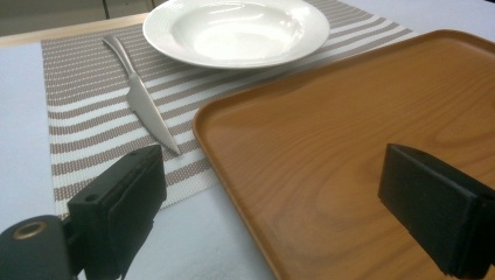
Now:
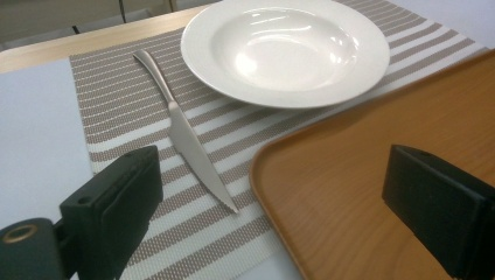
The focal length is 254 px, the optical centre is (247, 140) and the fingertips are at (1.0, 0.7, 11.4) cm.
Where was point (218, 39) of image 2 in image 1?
[179, 24]
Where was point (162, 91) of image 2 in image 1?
[125, 65]
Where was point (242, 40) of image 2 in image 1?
[201, 26]
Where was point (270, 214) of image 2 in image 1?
[210, 156]
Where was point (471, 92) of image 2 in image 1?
[404, 66]
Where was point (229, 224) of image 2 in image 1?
[172, 165]
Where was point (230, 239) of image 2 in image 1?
[171, 176]
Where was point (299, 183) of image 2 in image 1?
[240, 133]
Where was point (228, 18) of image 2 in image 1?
[188, 8]
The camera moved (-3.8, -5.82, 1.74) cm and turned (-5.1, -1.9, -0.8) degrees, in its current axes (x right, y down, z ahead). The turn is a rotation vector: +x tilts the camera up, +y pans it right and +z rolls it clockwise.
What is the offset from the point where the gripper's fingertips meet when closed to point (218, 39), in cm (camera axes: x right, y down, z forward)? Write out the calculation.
Match in image 1: (179, 24)
Lens distortion: small
Without the rotation = (179, 24) rotated by (5.1, 1.9, 0.8) degrees = (187, -4)
Disparity in y = -4 - 39 = -43 px
Pixels from centre = -4 - 140 = -144 px
Depth = (focal length * move down - pixels from centre * move ahead) / disparity = (254 * (-5.82) - (-144) * 1.74) / (-43) = (-1478.28 - (-250.56)) / (-43) = -1227.72 / (-43) = 28.6 cm
Right of the camera = (x - centre x) * depth / focal length = (218 - 247) * 28.6 / 254 = -3.3 cm
Down from the camera = (y - centre y) * depth / focal length = (39 - 140) * 28.6 / 254 = -11.4 cm
Offset = (right, down, depth) - fingertips = (-3.3, -11.4, 28.6) - (1.0, 0.7, 11.4) = (-4.3, -12.1, 17.2) cm
Is that point where the fingertips would close? no
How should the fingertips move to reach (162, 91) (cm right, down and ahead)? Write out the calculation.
Match in image 1: (125, 65)
Lens distortion: small
Without the rotation = (125, 65) rotated by (5.1, 1.9, 0.8) degrees = (133, 39)
Disparity in y = 39 - 91 = -52 px
Pixels from centre = 39 - 140 = -101 px
Depth = (focal length * move down - pixels from centre * move ahead) / disparity = (254 * (-5.82) - (-101) * 1.74) / (-52) = (-1478.28 - (-175.74)) / (-52) = -1302.54 / (-52) = 25.0 cm
Right of the camera = (x - centre x) * depth / focal length = (162 - 247) * 25.0 / 254 = -8.4 cm
Down from the camera = (y - centre y) * depth / focal length = (91 - 140) * 25.0 / 254 = -4.8 cm
Offset = (right, down, depth) - fingertips = (-8.4, -4.8, 25.0) - (1.0, 0.7, 11.4) = (-9.4, -5.5, 13.6) cm
Is that point where the fingertips would close? no
